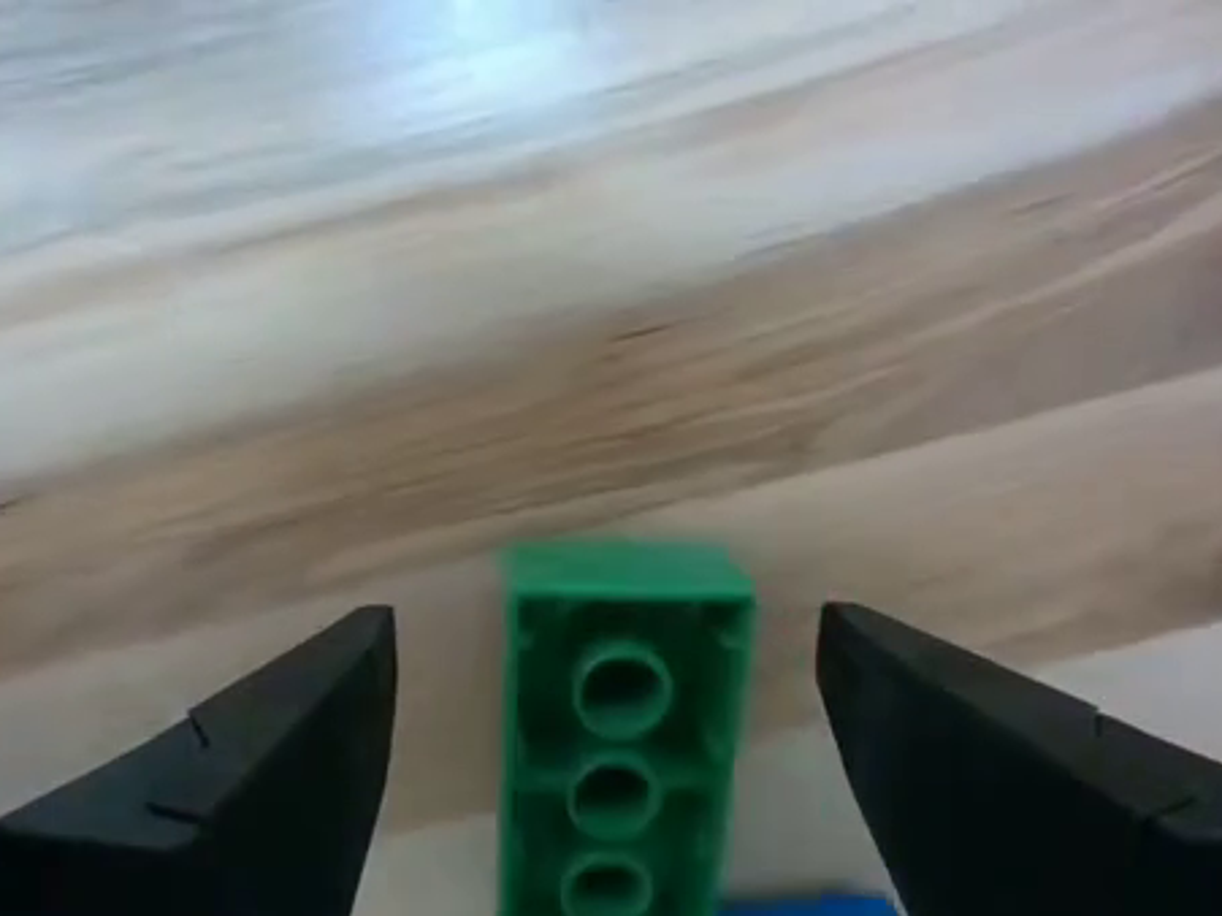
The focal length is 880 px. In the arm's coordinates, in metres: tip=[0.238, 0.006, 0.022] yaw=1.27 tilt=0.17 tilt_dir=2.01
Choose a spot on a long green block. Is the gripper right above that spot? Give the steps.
Long green block: at (619, 760)
Going straight down, the gripper lands at: (600, 637)
Offset right in the image ≈ 0.002 m
Offset up in the image ≈ -0.017 m
Image right, in the arm's axes = (cos(yaw), sin(yaw)) = (cos(1.27), sin(1.27)) = (0.296, 0.955)
Image up, in the arm's axes = (-sin(yaw), cos(yaw)) = (-0.955, 0.296)
Move = offset right * image right + offset up * image up = 0.002 * (0.296, 0.955) + (-0.017) * (-0.955, 0.296) = (0.017, -0.003) m
Goal = tip + move = (0.238, 0.006) + (0.017, -0.003) = (0.255, 0.003) m
Distance to move = sqrt(0.017^2 + (-0.003)^2) = 0.017 m
Lined up (within 0.02 m)? 0.017 < 0.02, so yes
